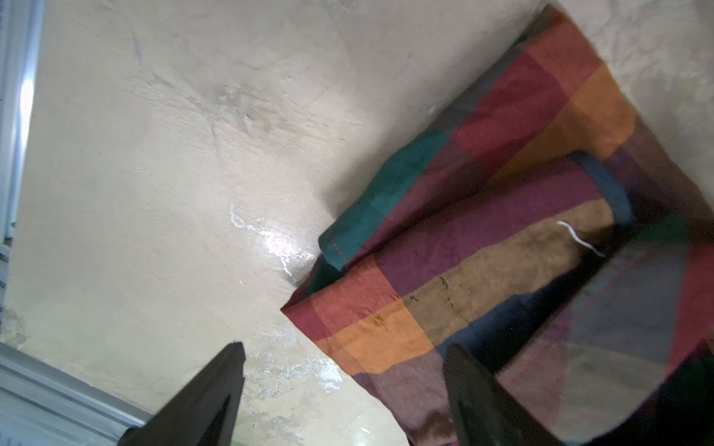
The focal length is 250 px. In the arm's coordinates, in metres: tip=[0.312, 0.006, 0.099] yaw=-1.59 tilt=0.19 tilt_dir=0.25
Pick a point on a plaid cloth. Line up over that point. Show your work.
Plaid cloth: pixel (450, 261)
Going straight down, the gripper lands at: (345, 279)
Gap right in the picture ~ 0.057 m
Gap up in the picture ~ 0.016 m
Picture right, in the arm's axes = (cos(yaw), sin(yaw)) = (cos(-1.59), sin(-1.59)) = (-0.019, -1.000)
Picture up, in the arm's axes = (-sin(yaw), cos(yaw)) = (1.000, -0.019)
Move = gap right * picture right + gap up * picture up = 0.057 * (-0.019, -1.000) + 0.016 * (1.000, -0.019) = (0.015, -0.057) m
Target = tip + move = (0.312, 0.006) + (0.015, -0.057) = (0.327, -0.051) m
Distance to move = sqrt(0.015**2 + (-0.057)**2) = 0.059 m
Lined up to begin with (within 0.02 m)? 0.059 >= 0.02, so no
